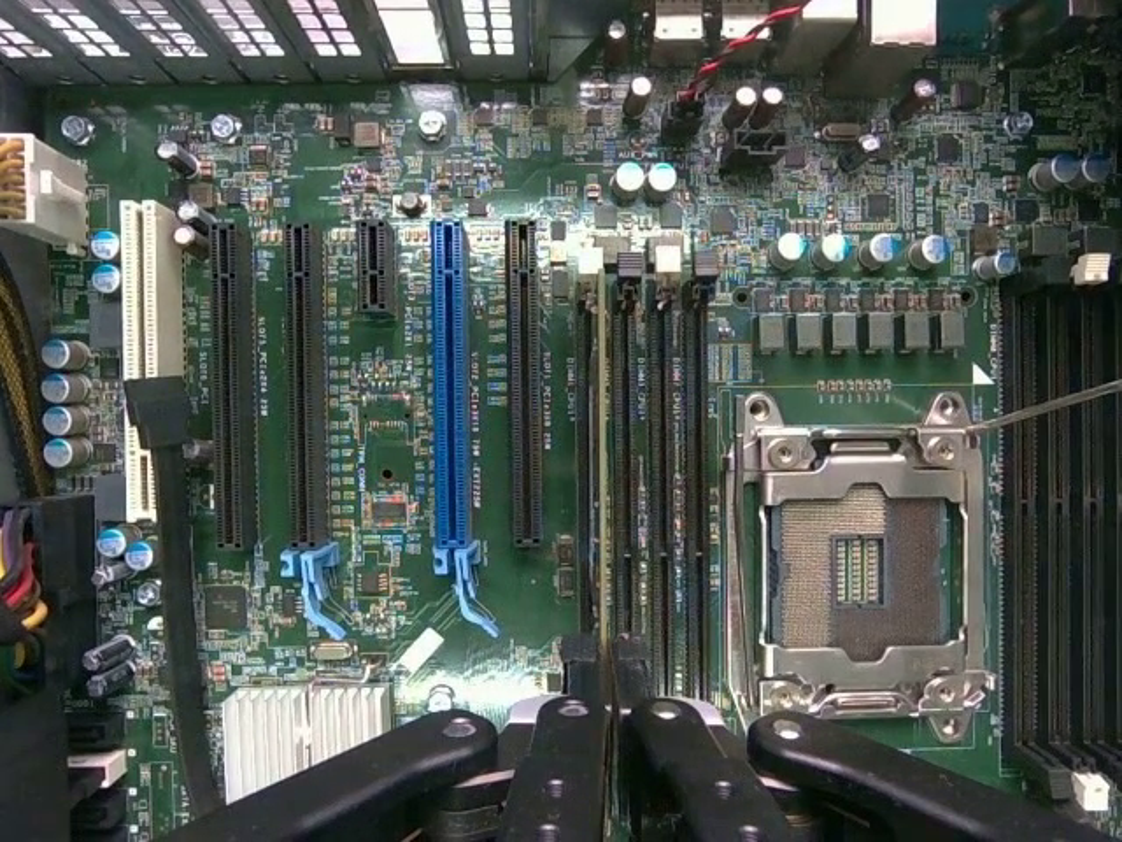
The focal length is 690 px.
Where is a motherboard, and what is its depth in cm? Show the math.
Position in the image: (570, 355)
Edges: (48, 460), (1007, 405)
Size in pixels = sqrt((1007 - 48)**2 + (460 - 405)**2) = 961 px
Actual size ~ 27.5 cm
Distance = focal length * actual size / size in pixels = 690 * 27.5 / 961 = 19.7 cm
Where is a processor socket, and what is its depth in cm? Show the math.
Position in the image: (870, 574)
Edges: (859, 427), (859, 716)
Size in pixels = 716 - 427 = 289 px
Actual size ~ 8.3 cm
Distance = focal length * actual size / size in pixels = 690 * 8.3 / 289 = 19.8 cm
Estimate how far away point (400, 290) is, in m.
0.199
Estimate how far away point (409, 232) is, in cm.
19.8
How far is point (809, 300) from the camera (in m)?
0.200
